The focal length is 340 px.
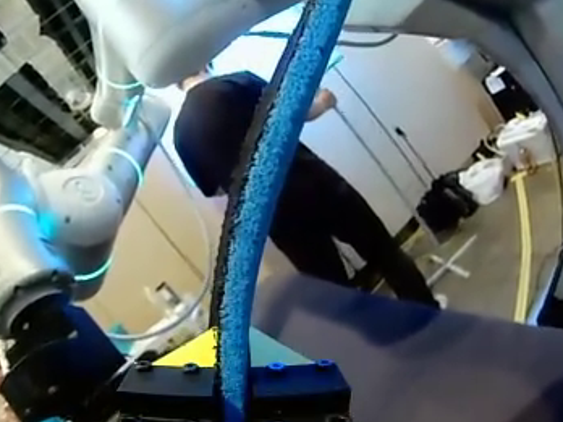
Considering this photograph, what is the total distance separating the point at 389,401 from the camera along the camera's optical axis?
284 mm

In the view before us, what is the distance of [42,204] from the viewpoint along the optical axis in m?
0.275

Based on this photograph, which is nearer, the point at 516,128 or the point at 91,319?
the point at 91,319

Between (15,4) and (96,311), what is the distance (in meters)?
4.162

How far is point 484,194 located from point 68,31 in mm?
5669

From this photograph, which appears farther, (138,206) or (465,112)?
(465,112)

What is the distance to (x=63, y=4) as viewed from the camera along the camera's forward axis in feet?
11.735

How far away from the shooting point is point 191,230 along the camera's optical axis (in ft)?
7.086

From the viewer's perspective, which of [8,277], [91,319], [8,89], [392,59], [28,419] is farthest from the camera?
[8,89]

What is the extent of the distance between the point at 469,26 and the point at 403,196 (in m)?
2.067

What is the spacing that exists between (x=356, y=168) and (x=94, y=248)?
2115 mm

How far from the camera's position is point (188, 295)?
2.129 m

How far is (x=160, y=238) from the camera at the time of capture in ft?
7.043

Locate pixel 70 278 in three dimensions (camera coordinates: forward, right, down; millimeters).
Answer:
(237, -170, 58)

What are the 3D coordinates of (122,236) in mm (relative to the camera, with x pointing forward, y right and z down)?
(2126, -1067, 183)

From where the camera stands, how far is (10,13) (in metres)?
2.900

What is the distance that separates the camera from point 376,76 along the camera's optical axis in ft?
7.457
